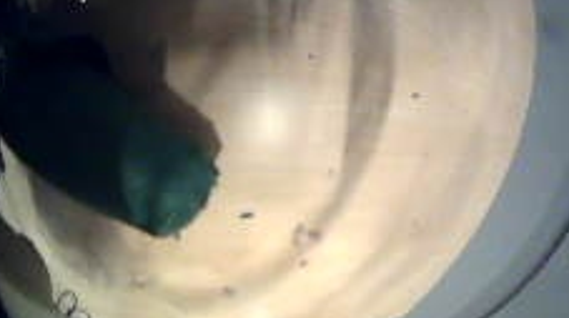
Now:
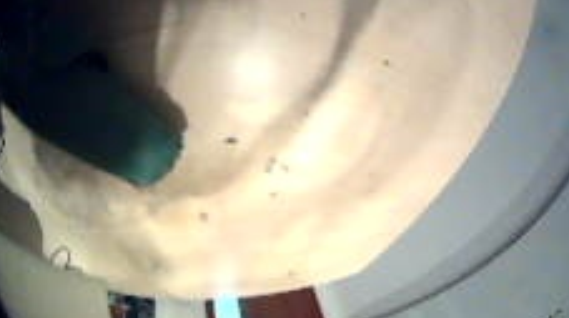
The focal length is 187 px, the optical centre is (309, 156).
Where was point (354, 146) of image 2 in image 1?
[393, 196]
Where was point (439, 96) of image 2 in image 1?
[470, 121]
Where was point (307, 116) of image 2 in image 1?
[339, 174]
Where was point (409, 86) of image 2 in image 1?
[441, 119]
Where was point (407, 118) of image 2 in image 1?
[443, 154]
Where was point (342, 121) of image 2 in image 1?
[377, 173]
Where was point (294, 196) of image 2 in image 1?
[333, 259]
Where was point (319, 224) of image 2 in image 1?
[362, 280]
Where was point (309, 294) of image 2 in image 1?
out of view
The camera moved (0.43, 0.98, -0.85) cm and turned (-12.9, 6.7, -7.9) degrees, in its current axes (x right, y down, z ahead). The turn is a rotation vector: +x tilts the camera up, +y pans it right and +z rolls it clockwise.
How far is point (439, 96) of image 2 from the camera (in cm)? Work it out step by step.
Match in image 1: (470, 121)
Lens distortion: too large to triangulate
Depth ≈ 10.1 cm
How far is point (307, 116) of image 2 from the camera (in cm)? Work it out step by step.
Match in image 1: (339, 174)
Lens distortion: small
Corrected for the turn = (339, 174) rotated by (12.9, -6.7, 7.9) degrees = (317, 134)
Parallax in y = 134 - 116 = 18 px
Pixels from centre = 134 - 156 = -22 px
Depth = (focal length * move down - pixels from centre * move ahead) / parallax = (187 * 0.98 - (-22) * (-0.85)) / 18 = (183.26 - 18.7) / 18 = 164.56 / 18 = 9.1 cm
